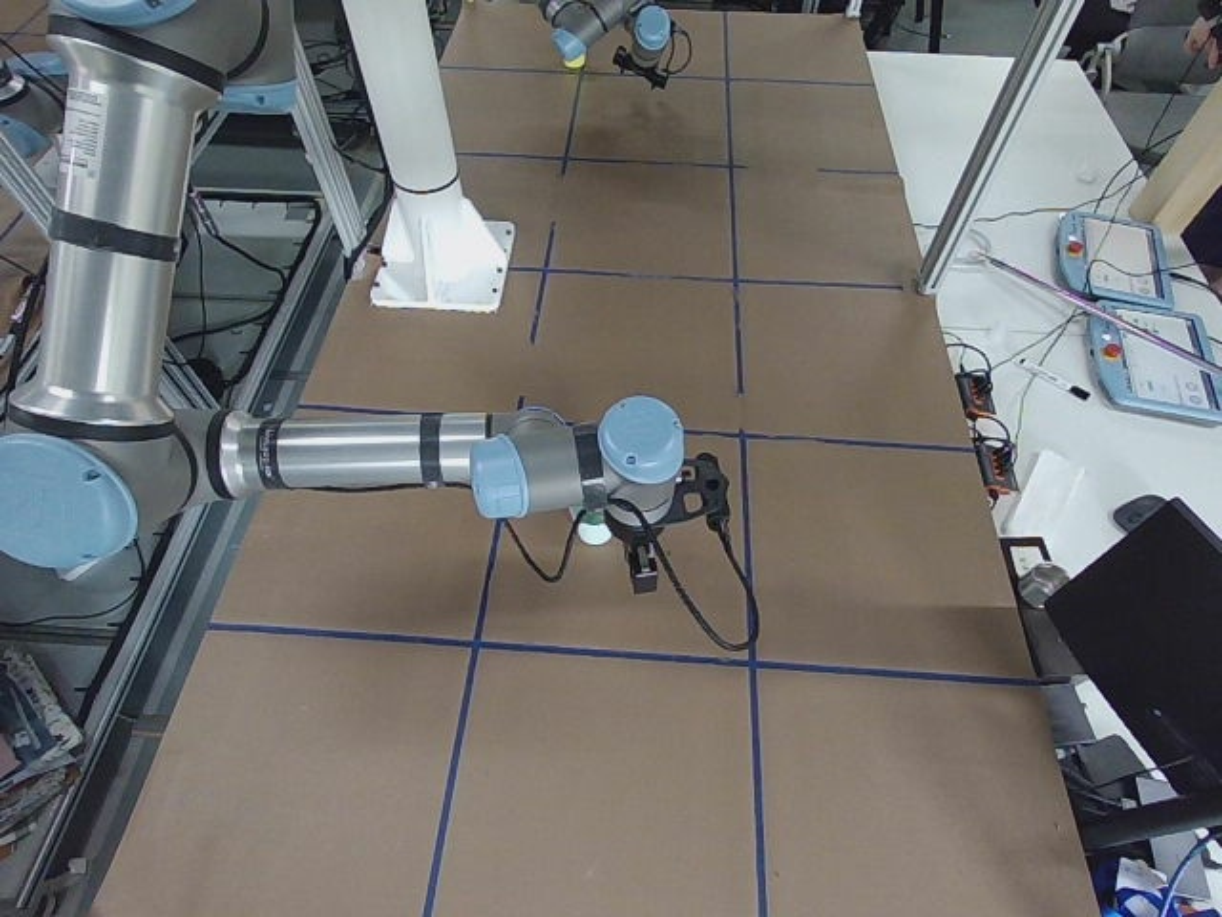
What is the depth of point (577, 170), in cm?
169.4
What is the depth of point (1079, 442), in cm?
135.6
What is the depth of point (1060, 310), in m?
1.57
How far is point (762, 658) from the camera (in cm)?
101.0
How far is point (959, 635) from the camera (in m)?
1.03
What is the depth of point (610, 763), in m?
0.93
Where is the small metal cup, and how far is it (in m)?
(1039, 583), 1.088 m
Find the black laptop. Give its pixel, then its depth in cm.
(1140, 629), 84.1 cm
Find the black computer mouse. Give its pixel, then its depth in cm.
(1133, 512), 122.5 cm
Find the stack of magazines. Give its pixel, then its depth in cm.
(41, 744), 151.9 cm
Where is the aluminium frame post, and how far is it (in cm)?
(991, 163), 118.4 cm
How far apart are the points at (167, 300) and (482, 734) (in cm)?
65.5
